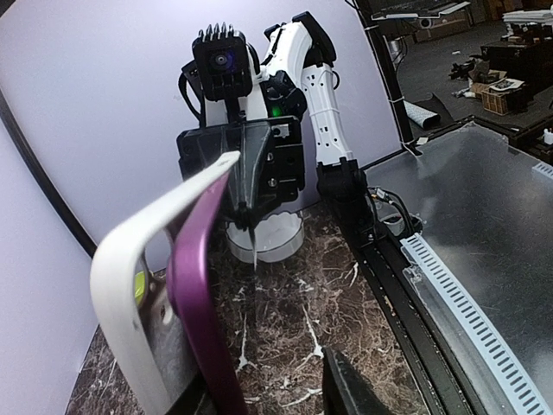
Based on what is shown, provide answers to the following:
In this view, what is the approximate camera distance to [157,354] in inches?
2.53

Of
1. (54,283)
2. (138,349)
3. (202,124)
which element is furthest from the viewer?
(54,283)

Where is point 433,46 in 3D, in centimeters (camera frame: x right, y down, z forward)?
(372.4, -367.6, 534.5)

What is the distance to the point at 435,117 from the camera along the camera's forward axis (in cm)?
256.2

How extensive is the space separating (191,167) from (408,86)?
441.0cm

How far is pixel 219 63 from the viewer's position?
0.181m

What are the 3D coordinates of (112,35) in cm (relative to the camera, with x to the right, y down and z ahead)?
(-39.9, -43.7, 59.4)

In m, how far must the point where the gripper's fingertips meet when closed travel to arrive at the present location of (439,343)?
0.342

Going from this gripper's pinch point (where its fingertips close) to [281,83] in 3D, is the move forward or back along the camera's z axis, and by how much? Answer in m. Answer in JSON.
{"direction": "forward", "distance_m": 0.249}

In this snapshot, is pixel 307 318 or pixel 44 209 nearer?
pixel 307 318

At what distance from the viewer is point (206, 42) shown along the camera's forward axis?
16.9 cm

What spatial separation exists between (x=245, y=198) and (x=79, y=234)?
2.896 ft

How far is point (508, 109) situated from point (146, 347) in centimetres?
321.7

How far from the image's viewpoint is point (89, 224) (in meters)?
0.833

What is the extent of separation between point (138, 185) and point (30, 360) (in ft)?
1.825

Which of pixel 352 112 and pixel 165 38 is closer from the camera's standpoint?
pixel 165 38

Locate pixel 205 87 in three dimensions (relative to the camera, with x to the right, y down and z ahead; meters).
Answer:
(-0.045, -0.084, 0.193)

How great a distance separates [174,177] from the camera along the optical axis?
78.6 cm

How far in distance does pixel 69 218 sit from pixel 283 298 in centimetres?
72.1

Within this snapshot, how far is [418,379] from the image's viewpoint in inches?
11.61

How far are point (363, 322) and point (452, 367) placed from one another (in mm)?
156

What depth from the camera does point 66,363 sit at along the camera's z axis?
561mm

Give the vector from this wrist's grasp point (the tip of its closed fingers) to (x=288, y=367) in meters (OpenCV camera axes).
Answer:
(0.025, 0.184, 0.307)

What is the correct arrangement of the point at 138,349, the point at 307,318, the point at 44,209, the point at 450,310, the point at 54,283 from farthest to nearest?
the point at 44,209 > the point at 54,283 > the point at 307,318 > the point at 450,310 > the point at 138,349

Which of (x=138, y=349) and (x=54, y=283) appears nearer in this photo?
(x=138, y=349)

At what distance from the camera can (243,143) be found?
196 millimetres

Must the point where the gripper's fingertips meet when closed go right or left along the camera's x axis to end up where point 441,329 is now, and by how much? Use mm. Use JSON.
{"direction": "right", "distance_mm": 232}
